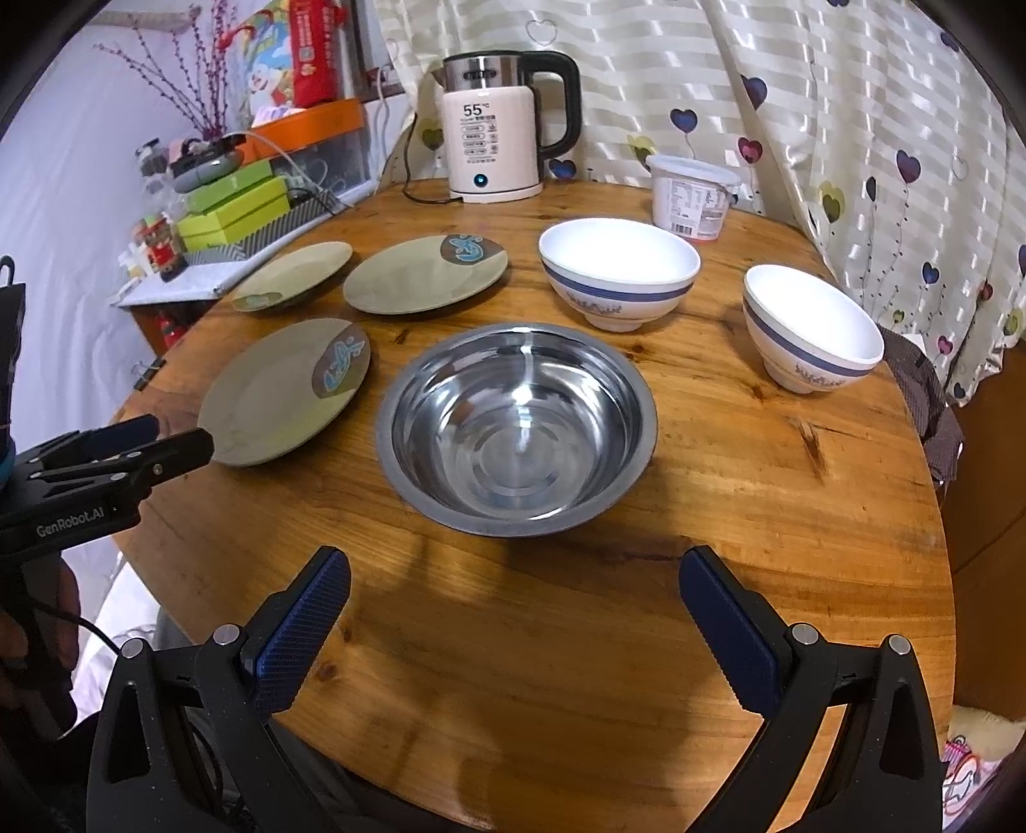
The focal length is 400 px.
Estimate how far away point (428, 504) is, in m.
0.149
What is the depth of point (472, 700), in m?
0.132
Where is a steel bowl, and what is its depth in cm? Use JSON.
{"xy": [514, 429], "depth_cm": 21.6}
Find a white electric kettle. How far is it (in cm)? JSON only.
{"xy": [489, 102], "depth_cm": 38.1}
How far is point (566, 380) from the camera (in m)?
0.212
